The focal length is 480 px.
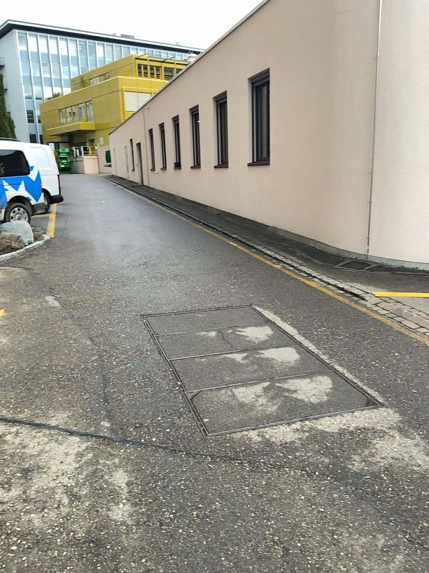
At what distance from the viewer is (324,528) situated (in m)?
2.03

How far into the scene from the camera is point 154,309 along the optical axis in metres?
4.96

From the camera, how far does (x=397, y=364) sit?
3.66 m

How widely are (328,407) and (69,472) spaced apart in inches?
63.3

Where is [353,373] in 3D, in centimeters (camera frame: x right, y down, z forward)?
(103, 69, 351)

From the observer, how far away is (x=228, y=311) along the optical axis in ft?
16.1

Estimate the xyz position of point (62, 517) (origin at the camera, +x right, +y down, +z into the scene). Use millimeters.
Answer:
(-658, 1030, 2074)

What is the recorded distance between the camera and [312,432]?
2.77m

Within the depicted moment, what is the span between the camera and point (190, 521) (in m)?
2.06

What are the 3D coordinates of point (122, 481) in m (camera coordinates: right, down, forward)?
(-0.44, 0.97, 2.31)

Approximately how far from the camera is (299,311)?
4.91 metres

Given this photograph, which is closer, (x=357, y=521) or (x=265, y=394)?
(x=357, y=521)

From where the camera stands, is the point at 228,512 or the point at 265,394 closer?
the point at 228,512

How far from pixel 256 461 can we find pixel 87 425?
3.38 ft

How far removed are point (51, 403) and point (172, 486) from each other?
1164 mm

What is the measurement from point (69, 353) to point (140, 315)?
3.46 ft

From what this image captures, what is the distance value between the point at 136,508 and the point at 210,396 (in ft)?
3.71

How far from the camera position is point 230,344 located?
406cm

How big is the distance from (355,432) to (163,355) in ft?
5.41

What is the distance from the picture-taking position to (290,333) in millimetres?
4305
